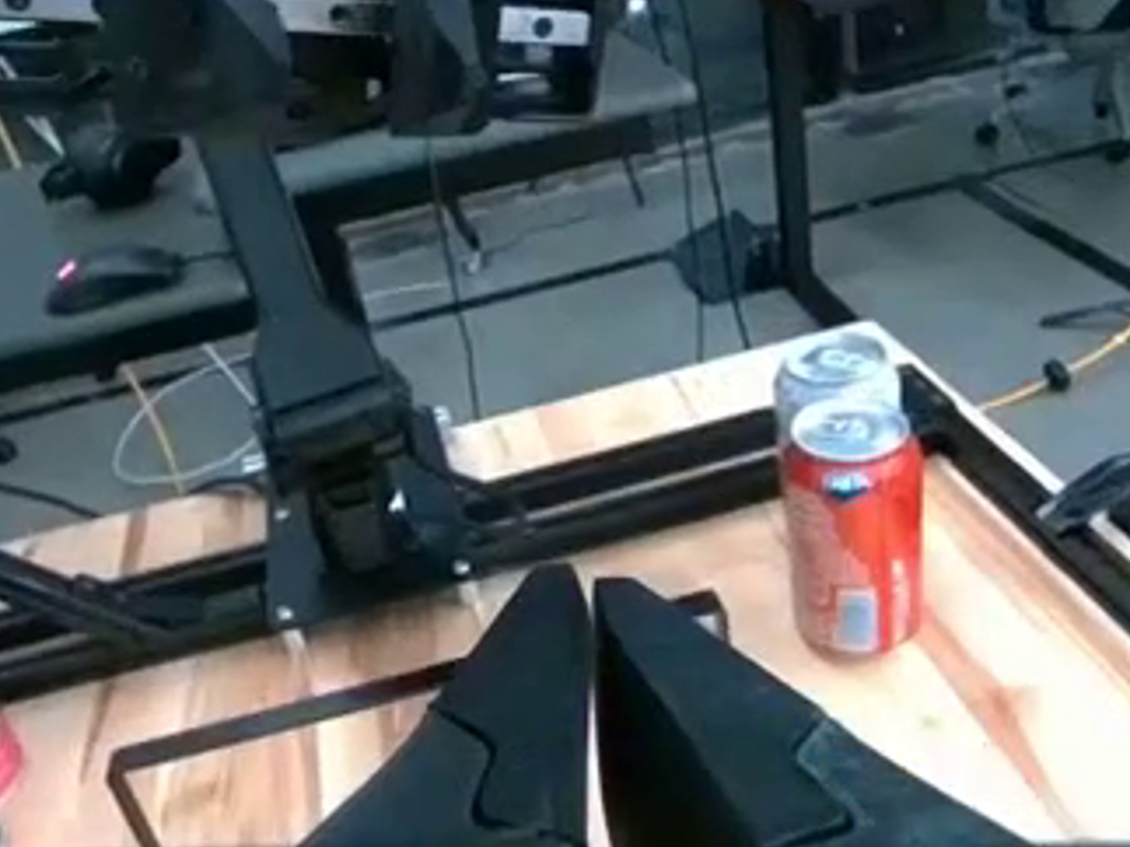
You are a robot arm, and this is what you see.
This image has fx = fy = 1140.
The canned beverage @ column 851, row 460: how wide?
About 6.2 cm
